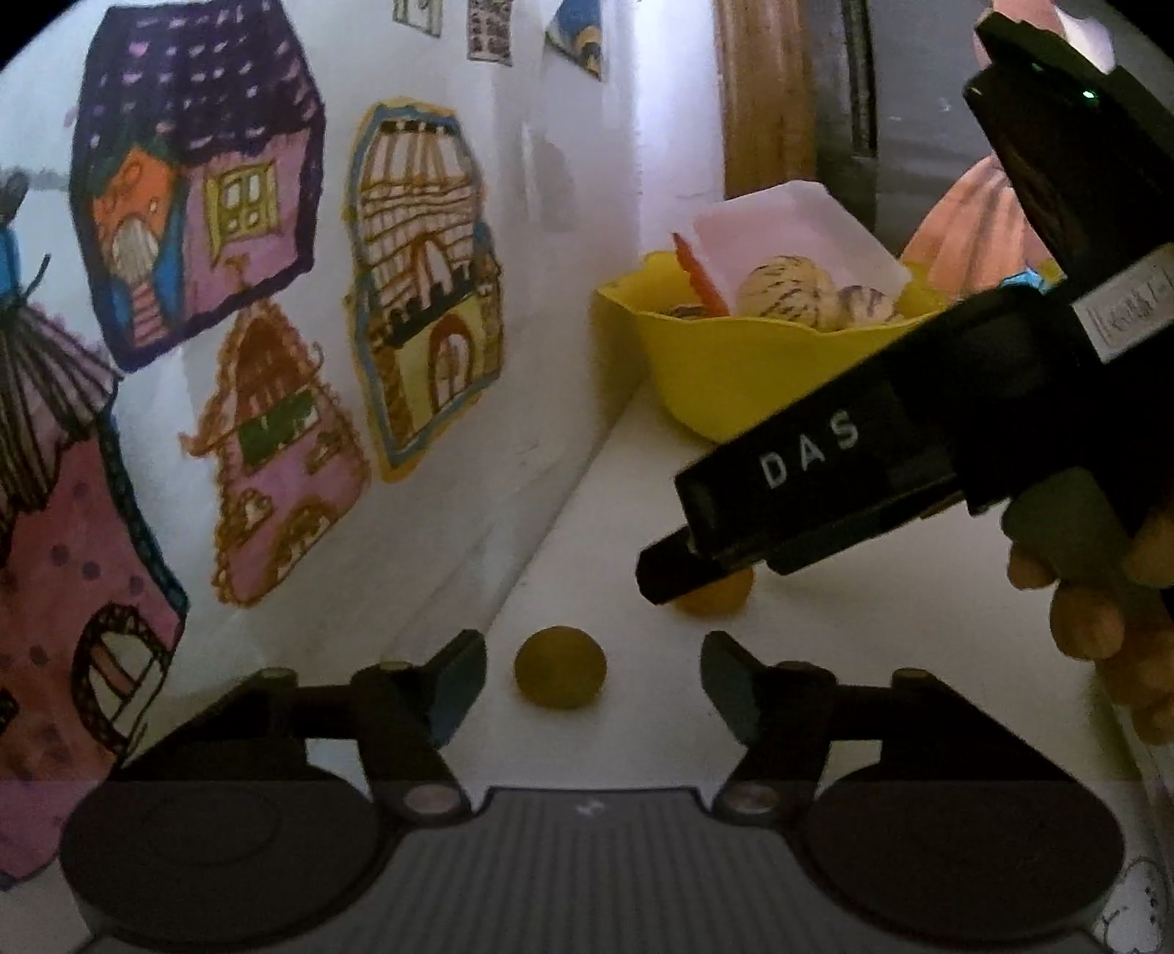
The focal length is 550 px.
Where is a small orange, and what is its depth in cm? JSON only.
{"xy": [723, 597], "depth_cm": 20.0}
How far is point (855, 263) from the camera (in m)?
0.282
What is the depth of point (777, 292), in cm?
22.8
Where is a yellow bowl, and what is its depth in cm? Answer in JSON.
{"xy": [723, 376], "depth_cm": 26.2}
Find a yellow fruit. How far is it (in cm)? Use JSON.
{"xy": [560, 667], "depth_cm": 16.3}
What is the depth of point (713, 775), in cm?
14.7
